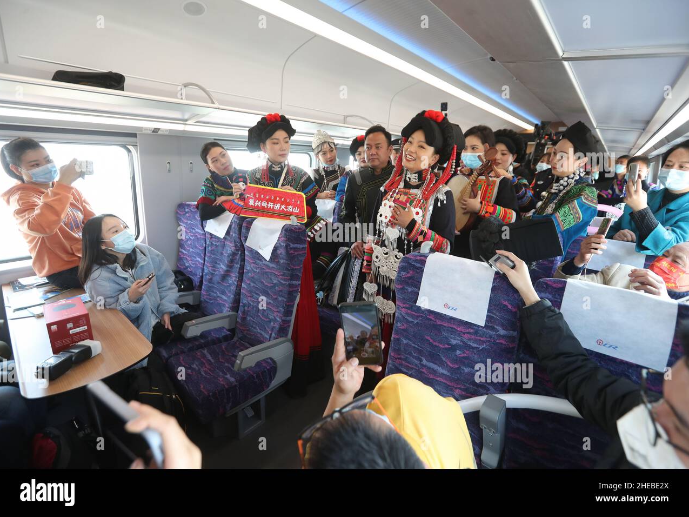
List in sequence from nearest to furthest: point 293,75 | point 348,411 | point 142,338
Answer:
1. point 348,411
2. point 142,338
3. point 293,75

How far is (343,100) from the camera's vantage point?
16.2 ft

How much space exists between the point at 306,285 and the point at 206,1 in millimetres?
2547

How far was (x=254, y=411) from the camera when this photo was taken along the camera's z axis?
2591 millimetres

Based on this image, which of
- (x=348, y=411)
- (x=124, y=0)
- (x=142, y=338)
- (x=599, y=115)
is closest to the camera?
(x=348, y=411)

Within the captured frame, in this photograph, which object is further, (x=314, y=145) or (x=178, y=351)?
(x=314, y=145)

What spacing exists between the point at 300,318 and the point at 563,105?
653 centimetres

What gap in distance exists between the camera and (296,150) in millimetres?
5738

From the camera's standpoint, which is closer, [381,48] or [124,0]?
[124,0]

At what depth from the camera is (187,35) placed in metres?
3.02

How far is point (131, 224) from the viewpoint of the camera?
382 centimetres

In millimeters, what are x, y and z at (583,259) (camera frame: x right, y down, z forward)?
(1431, 8, 1870)

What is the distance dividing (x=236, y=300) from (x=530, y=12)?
3.18 metres

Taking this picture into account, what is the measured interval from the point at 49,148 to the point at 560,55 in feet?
17.0

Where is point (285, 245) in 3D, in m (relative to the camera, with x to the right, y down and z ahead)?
(-0.41, -0.09, 2.16)

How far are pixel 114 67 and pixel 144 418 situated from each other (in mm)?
3515

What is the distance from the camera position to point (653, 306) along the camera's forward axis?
2.90 ft

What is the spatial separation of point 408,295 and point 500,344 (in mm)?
417

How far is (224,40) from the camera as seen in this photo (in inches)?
128

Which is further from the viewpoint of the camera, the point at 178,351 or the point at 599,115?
the point at 599,115

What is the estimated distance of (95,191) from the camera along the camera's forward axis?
3.44 metres

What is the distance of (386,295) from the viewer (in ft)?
7.38

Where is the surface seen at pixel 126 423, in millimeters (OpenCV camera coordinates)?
(-208, 158, 298)
